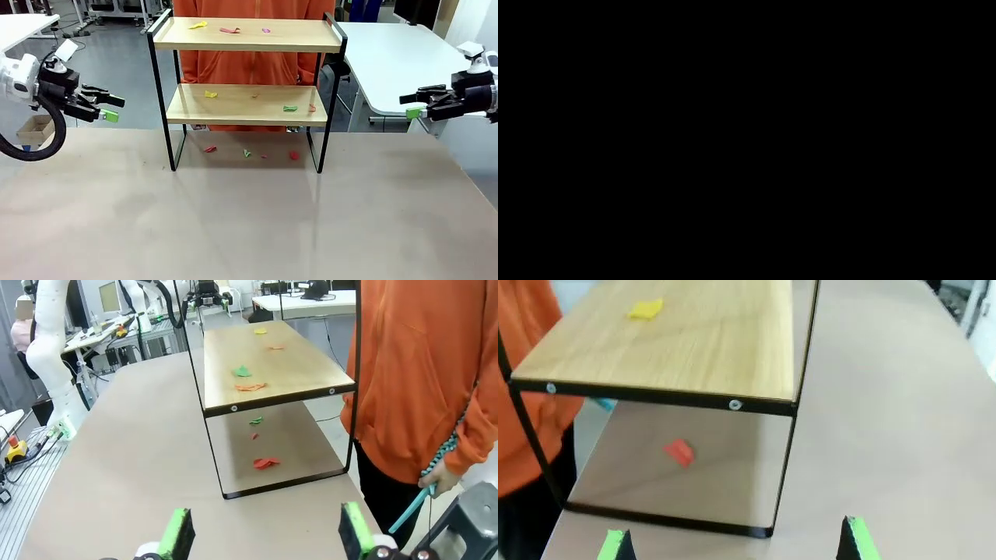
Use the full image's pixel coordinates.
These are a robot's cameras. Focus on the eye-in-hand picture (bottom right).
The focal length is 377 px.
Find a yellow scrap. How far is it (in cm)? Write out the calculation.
Location: (646, 309)
Edge pixels: (630, 312), (662, 308)
Span in the image = sqrt((662 - 630)^2 + (312 - 308)^2) = 32 px
Real span: about 2.8 cm
Distance = focal length * real span / span in the image = 377 * 2.8 / 32 = 33.0 cm
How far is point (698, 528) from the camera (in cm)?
34.2
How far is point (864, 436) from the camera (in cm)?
43.1
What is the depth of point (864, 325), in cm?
63.3
